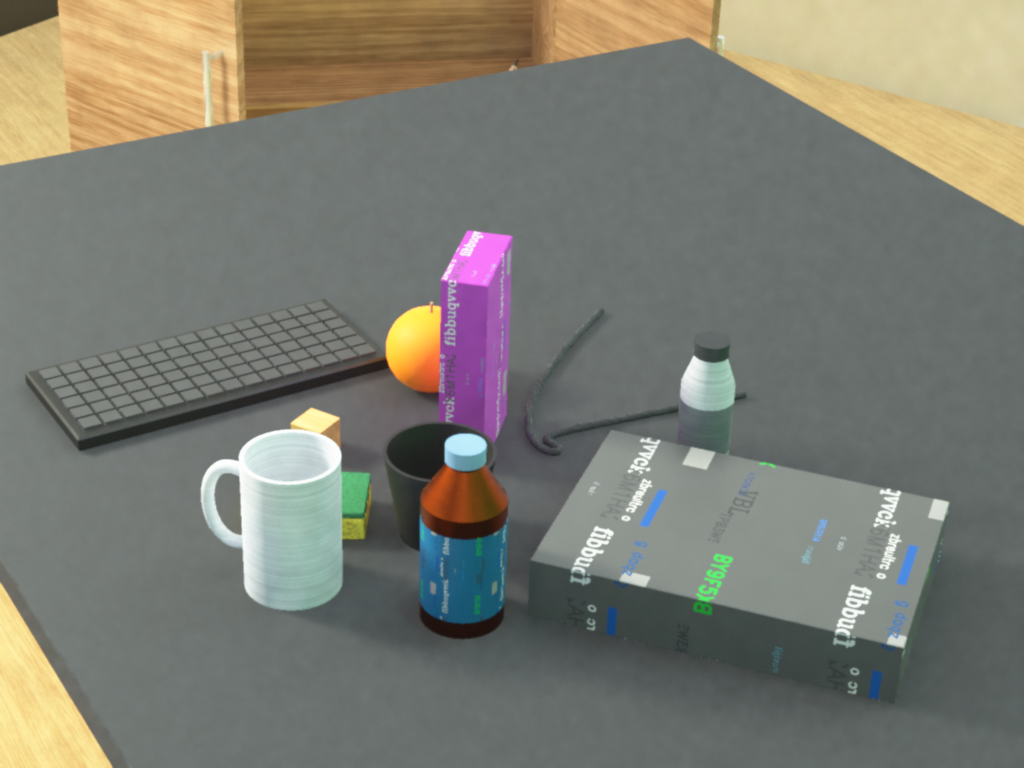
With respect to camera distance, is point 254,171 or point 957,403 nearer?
point 957,403

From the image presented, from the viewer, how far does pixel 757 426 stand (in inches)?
69.98

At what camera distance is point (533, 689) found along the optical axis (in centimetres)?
145.0

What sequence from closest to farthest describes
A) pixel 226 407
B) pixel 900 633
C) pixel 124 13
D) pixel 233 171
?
pixel 900 633 < pixel 226 407 < pixel 233 171 < pixel 124 13

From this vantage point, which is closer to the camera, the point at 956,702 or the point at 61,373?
the point at 956,702

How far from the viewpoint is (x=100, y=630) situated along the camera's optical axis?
149.4 cm

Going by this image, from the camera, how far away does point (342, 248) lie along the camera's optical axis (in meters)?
2.056

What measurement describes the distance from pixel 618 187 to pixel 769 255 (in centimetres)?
21.7

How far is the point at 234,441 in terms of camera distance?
172.8 cm

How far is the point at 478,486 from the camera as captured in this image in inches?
57.04

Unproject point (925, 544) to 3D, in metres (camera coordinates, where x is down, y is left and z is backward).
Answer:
(0.123, -0.317, -1.534)

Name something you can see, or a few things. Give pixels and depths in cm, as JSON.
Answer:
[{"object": "bottle", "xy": [707, 395], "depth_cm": 163.6}]

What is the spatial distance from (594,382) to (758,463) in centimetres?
25.2

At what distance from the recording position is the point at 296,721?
1411 mm

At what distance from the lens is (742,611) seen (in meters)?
1.456

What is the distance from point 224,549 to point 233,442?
0.526 feet

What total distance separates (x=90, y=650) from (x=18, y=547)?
151mm

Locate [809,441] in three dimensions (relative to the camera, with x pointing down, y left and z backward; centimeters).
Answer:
(5.1, -26.2, -175.8)
